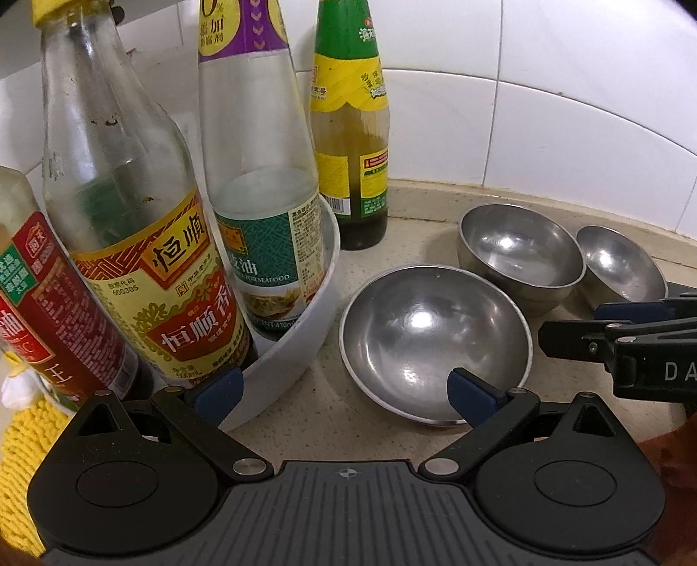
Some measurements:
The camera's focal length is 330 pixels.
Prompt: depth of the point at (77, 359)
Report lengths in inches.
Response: 5.1 in

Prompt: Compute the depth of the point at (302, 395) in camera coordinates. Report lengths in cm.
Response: 21.8 cm

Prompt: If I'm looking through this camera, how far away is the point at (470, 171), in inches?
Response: 12.8 in

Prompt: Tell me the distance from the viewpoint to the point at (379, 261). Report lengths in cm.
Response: 31.4 cm

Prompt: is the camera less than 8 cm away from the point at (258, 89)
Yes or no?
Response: no

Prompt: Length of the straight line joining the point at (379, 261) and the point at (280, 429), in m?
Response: 0.182 m

